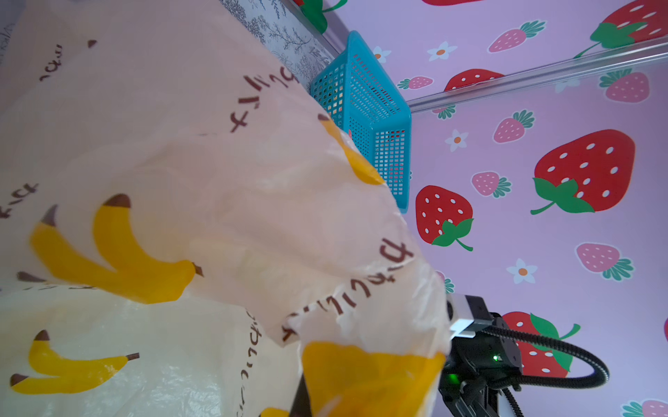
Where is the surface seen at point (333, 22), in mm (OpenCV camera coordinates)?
(18, -371, 470)

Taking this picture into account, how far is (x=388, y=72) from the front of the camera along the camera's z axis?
632 mm

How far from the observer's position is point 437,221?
2.485ft

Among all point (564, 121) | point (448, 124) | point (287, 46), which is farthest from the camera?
point (448, 124)

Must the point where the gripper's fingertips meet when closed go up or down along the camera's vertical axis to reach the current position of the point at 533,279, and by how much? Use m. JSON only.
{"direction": "down", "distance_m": 0.101}

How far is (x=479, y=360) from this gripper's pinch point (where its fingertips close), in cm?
32.1

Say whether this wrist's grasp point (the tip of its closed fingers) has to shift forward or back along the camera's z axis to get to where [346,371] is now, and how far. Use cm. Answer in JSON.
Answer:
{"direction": "back", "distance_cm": 1.7}

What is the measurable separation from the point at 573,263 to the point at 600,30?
480 millimetres

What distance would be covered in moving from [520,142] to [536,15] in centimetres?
28.5

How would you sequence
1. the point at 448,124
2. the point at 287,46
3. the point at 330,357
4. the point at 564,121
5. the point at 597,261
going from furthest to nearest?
the point at 448,124 → the point at 564,121 → the point at 597,261 → the point at 287,46 → the point at 330,357

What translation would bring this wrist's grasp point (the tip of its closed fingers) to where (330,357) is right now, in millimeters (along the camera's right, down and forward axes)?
(3, -6, -14)

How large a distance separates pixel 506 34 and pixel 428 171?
359mm

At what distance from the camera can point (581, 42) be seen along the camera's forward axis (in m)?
0.516

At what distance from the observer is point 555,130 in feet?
1.965

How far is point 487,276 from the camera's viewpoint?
2.223ft

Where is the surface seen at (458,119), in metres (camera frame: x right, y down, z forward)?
(0.419, -0.291, 0.726)

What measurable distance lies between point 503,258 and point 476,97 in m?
0.444

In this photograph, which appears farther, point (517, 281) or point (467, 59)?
point (517, 281)

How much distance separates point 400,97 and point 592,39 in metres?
0.414

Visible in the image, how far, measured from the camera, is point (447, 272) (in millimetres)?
737

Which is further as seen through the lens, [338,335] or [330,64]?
[330,64]

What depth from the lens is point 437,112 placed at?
0.763 metres

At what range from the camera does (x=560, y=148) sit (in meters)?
0.593

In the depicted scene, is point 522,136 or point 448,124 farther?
point 448,124

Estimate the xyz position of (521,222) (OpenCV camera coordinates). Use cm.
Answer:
(53.7, 1.0, 63.5)

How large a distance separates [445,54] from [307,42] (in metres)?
0.353

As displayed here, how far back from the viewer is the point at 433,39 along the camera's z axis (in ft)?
1.694
